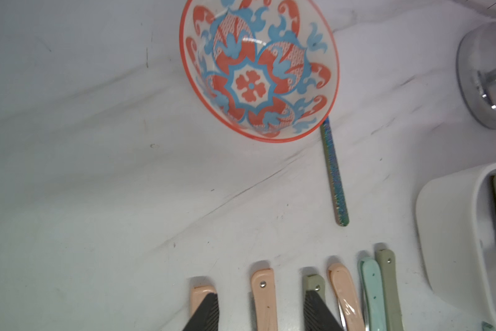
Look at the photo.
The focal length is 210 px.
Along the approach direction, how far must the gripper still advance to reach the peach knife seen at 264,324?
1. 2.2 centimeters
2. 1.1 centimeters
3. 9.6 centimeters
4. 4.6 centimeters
4. 4.6 centimeters
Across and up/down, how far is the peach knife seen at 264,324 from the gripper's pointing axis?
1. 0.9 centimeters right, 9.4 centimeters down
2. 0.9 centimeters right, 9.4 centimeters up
1. 0.9 centimeters right, 9.4 centimeters down
